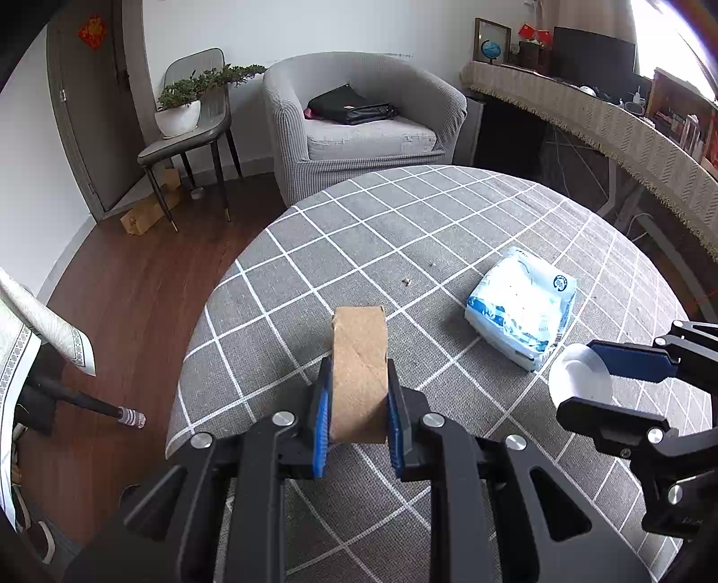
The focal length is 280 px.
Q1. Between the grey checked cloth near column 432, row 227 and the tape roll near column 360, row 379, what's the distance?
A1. I'd say 15.0cm.

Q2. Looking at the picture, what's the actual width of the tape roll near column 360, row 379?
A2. I'd estimate 2.0cm.

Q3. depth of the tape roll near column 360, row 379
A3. I'd estimate 9.5cm.

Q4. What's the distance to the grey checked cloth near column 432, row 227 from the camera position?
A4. Its depth is about 20.5cm.

